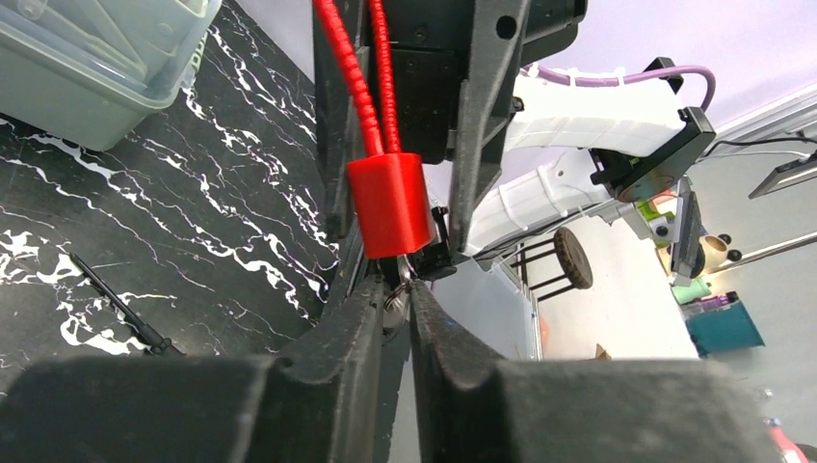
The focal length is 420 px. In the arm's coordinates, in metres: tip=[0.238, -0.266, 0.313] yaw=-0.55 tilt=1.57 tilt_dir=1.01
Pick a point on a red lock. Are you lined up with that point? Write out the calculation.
Red lock: pixel (389, 195)
Going straight down, the gripper lands at: (394, 285)
Offset right in the image ≈ -0.031 m
Offset up in the image ≈ 0.006 m
Image right, in the arm's axes = (cos(yaw), sin(yaw)) = (cos(-0.55), sin(-0.55)) = (0.853, -0.523)
Image up, in the arm's axes = (-sin(yaw), cos(yaw)) = (0.523, 0.853)
Move = offset right · image right + offset up · image up = -0.031 · (0.853, -0.523) + 0.006 · (0.523, 0.853) = (-0.023, 0.021) m
New position = tip + move = (0.238, -0.266) + (-0.023, 0.021) = (0.215, -0.245) m
Distance to move = √((-0.023)² + 0.021²) = 0.031 m
Lined up (within 0.02 m)? 0.031 ≥ 0.02, so no
